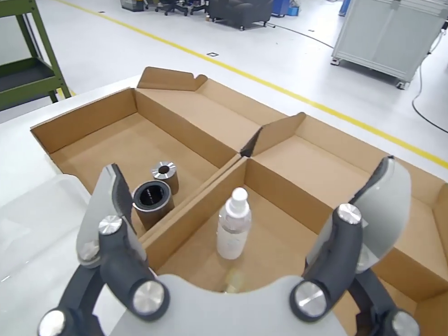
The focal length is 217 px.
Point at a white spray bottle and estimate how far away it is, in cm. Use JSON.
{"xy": [234, 228], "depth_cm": 24.4}
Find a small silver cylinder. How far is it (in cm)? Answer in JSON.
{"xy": [164, 173], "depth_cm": 33.5}
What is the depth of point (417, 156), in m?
1.42
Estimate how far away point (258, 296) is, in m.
0.06
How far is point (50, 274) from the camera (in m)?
0.27
